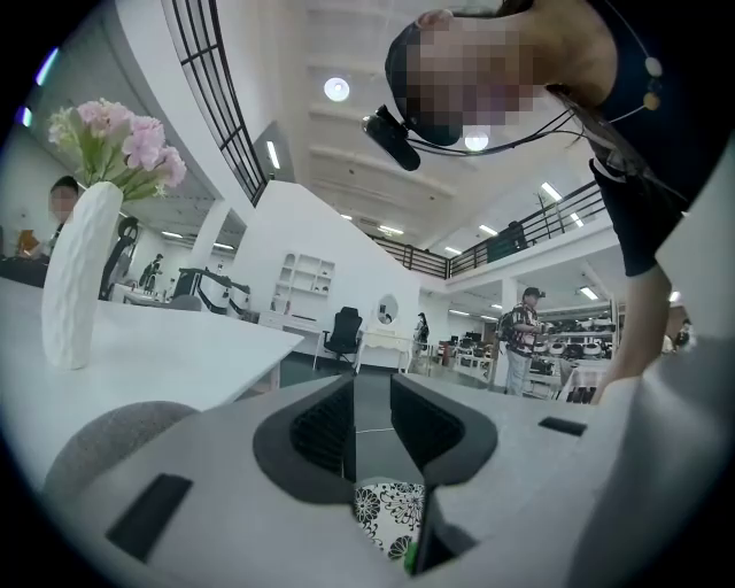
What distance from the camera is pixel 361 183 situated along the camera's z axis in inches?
225.32

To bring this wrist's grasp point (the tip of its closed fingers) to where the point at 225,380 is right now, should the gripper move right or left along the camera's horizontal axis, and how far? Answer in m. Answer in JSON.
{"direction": "left", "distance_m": 0.261}

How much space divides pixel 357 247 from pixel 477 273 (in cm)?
314.0

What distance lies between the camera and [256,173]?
120.38 inches

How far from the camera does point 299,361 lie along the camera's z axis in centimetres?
265.5

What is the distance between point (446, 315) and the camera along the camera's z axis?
6.574m

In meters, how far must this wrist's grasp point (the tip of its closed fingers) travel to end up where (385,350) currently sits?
3.325

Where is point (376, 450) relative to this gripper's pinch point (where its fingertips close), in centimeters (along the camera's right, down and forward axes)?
(3.9, 106.3, 85.3)

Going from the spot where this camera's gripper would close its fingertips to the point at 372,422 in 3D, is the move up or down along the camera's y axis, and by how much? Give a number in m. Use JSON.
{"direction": "down", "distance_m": 1.132}

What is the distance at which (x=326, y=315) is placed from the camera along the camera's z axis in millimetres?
3030

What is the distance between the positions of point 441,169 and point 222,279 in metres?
6.302

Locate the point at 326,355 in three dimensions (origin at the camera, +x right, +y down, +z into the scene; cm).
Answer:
(-78.7, 117.1, 303.7)

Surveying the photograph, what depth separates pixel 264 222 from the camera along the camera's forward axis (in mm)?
3007

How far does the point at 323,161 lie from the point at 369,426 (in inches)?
270.26

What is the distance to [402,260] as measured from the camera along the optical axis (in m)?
5.339

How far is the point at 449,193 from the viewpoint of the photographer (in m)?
5.346

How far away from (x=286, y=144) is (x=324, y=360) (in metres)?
5.178

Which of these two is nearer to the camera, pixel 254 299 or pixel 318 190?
pixel 254 299

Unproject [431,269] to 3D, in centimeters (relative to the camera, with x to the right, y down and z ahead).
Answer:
(203.5, -75.3, 548.6)

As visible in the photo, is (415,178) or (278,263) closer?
(278,263)

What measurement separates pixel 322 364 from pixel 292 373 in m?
0.714

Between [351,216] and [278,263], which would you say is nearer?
[278,263]

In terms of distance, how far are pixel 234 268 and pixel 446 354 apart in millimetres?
6600

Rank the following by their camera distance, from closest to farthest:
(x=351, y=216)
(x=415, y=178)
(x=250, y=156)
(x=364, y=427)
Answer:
(x=364, y=427) < (x=250, y=156) < (x=415, y=178) < (x=351, y=216)

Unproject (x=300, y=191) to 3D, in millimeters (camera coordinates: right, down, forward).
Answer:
(-1505, -2205, 3315)

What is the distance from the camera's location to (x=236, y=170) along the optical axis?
2.354m

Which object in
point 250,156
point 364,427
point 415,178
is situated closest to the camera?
point 364,427
